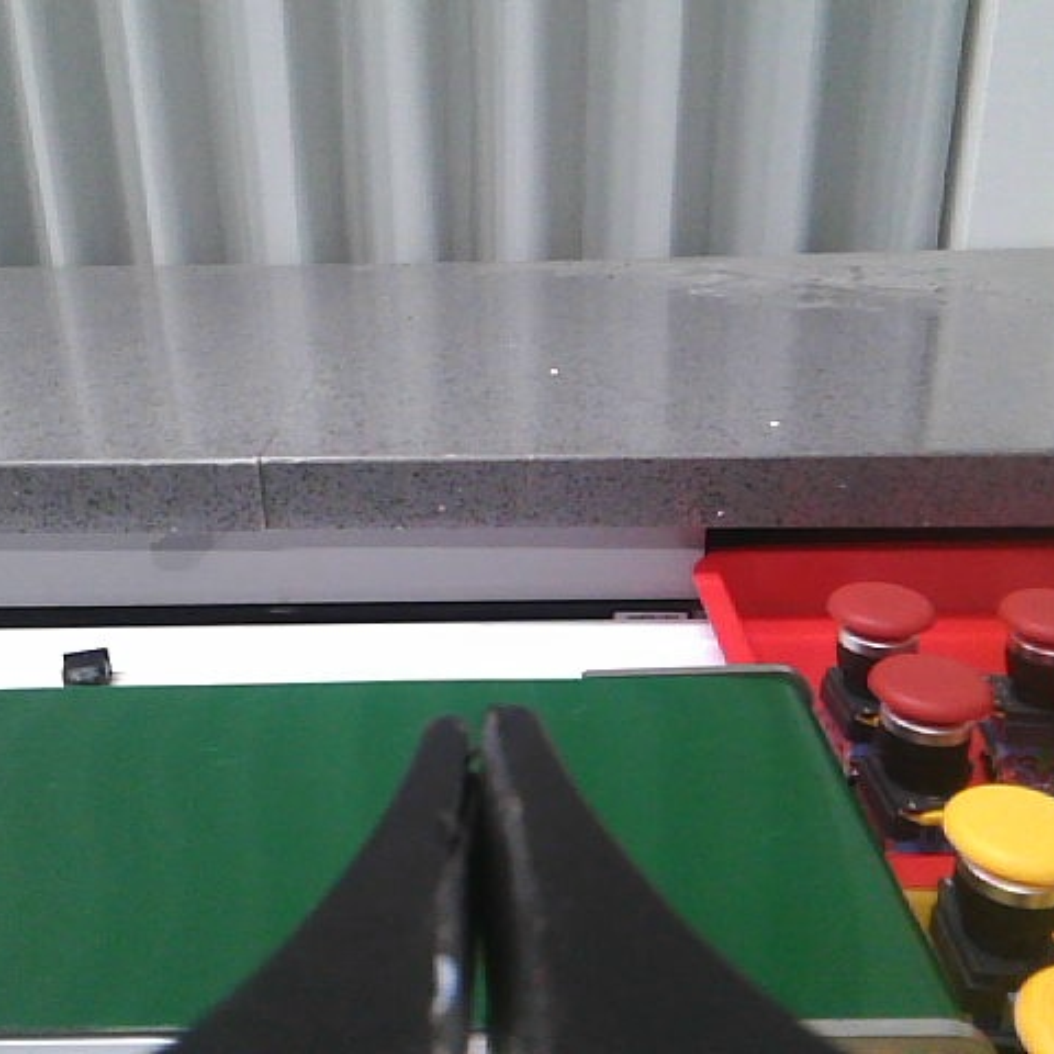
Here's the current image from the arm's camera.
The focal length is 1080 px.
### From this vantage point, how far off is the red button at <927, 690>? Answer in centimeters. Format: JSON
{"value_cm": 35.5}

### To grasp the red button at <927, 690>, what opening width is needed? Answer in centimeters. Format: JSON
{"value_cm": 3.6}

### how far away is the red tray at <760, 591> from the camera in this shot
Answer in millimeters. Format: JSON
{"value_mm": 553}

